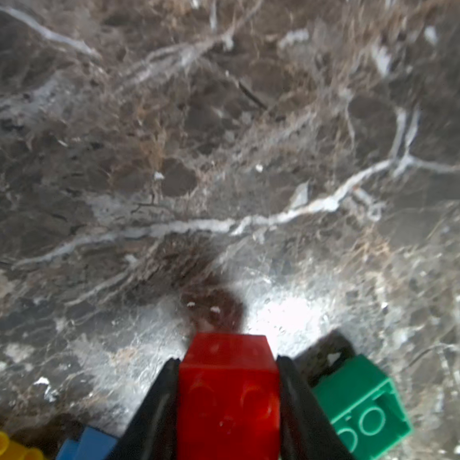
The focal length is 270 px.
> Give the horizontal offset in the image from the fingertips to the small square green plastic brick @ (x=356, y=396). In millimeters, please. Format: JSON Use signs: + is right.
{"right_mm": 61}
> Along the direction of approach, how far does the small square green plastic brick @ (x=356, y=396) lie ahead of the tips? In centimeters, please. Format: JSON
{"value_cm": 1.3}
